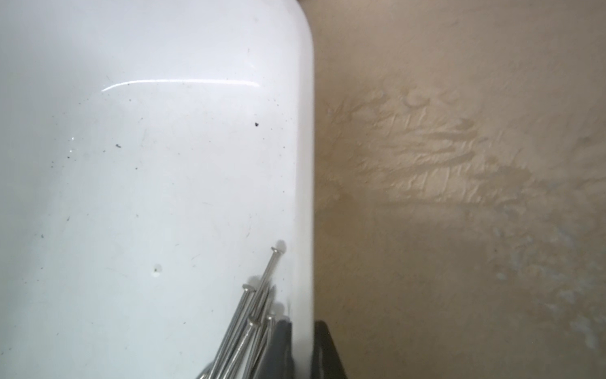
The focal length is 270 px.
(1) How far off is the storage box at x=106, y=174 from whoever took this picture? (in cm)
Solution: 15.6cm.
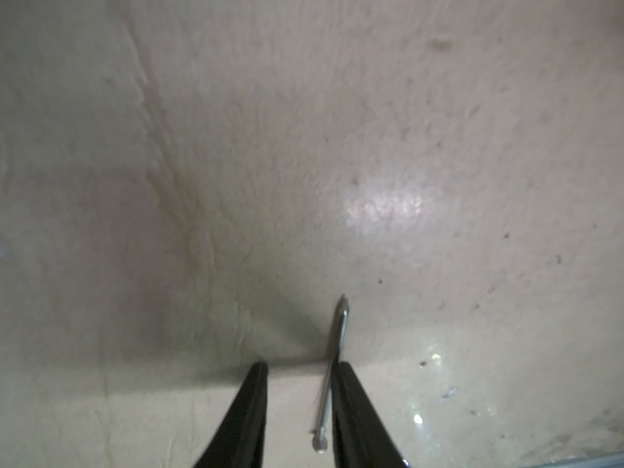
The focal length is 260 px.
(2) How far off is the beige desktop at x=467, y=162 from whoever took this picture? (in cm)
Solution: 6.6cm.
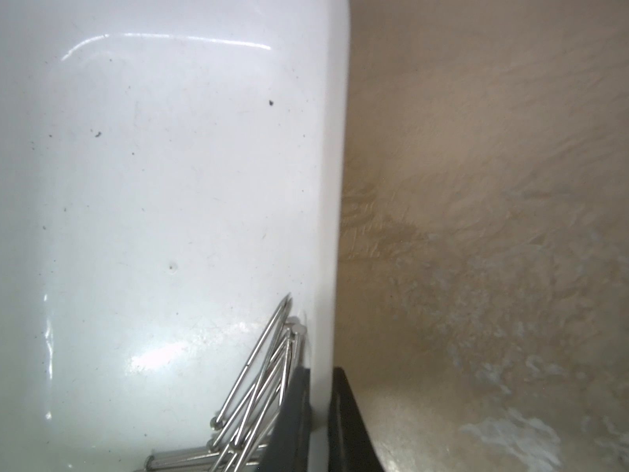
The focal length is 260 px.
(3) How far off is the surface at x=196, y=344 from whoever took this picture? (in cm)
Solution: 14.4cm.
